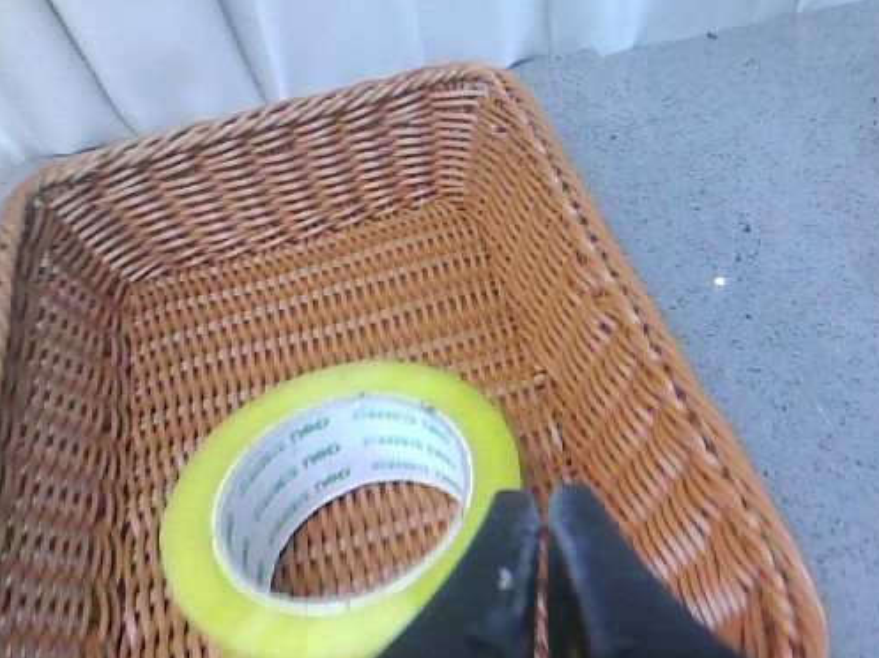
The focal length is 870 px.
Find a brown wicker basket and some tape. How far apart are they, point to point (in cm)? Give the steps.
Brown wicker basket: at (405, 216), depth ≈ 43.8 cm
Tape: at (343, 428), depth ≈ 30.4 cm
Gap across the image ≈ 9.4 cm
Depth gap = 43.8 - 30.4 = 13.4 cm
Total distance = sqrt(gap across the image^2 + depth gap^2) = sqrt(9.4^2 + 13.4^2) = 16.4 cm
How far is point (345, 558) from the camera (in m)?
0.317
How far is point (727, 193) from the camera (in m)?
0.454
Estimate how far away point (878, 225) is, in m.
0.426
